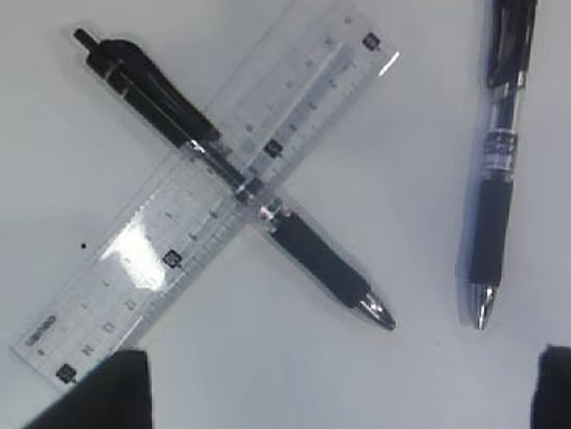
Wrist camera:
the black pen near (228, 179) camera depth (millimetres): 263
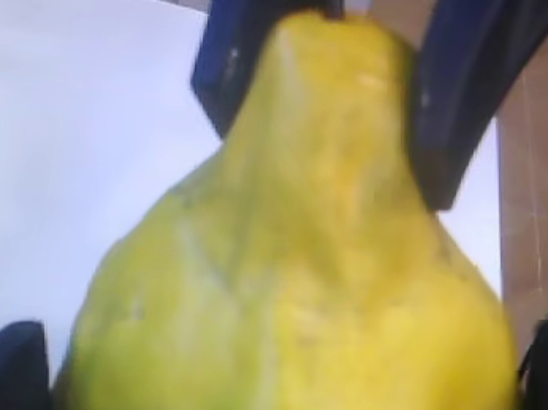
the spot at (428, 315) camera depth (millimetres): 100
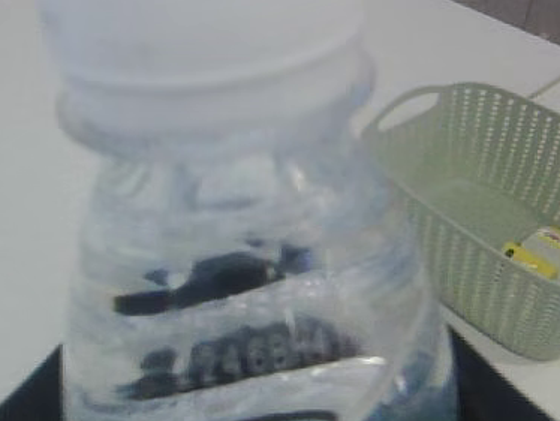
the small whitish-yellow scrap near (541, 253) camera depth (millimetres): 560
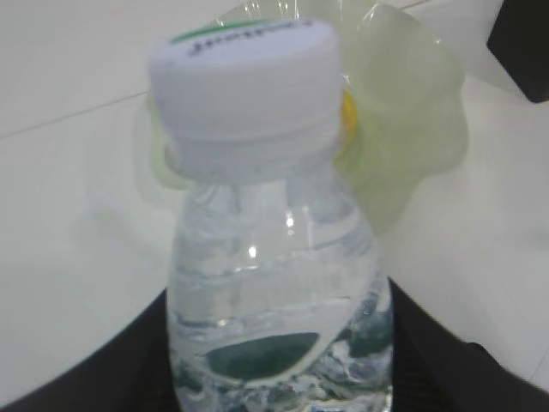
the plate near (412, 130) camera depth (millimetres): 309
